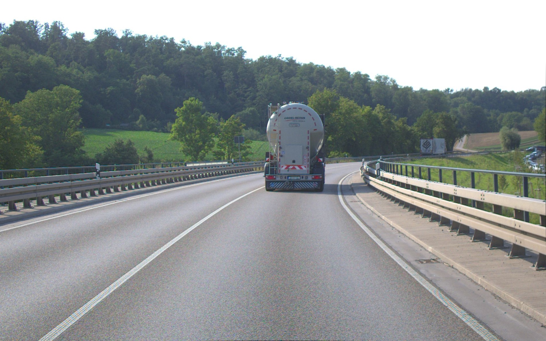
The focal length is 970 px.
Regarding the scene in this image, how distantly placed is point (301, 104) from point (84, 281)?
1220 inches

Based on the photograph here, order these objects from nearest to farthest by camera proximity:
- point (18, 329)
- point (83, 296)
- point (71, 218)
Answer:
point (18, 329)
point (83, 296)
point (71, 218)

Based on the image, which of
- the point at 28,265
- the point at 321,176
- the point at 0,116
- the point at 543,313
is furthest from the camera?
the point at 0,116

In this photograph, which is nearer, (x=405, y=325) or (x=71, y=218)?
(x=405, y=325)

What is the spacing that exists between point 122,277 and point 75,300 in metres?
1.71

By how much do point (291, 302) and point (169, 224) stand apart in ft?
32.1

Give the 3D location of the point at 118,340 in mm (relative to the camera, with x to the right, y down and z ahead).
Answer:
(-1140, 1290, 7291)

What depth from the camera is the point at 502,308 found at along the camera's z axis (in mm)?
8948

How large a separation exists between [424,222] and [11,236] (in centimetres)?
734

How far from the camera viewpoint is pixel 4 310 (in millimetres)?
8599

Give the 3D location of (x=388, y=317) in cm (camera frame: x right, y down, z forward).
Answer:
(101, 129, 837)

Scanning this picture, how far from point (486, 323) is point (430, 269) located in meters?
3.80

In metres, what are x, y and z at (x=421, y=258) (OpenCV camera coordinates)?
(2.00, 1.22, 13.01)

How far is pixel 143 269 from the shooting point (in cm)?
1155

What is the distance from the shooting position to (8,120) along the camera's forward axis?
74.1 meters

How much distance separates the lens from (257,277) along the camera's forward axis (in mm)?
11074

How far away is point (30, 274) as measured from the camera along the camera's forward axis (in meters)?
11.2

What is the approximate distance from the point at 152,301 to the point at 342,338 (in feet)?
7.64

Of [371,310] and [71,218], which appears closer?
[371,310]

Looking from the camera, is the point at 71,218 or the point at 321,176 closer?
the point at 71,218

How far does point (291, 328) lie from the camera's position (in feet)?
25.9

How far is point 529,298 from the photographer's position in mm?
9438

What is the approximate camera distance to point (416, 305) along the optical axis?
9.11m
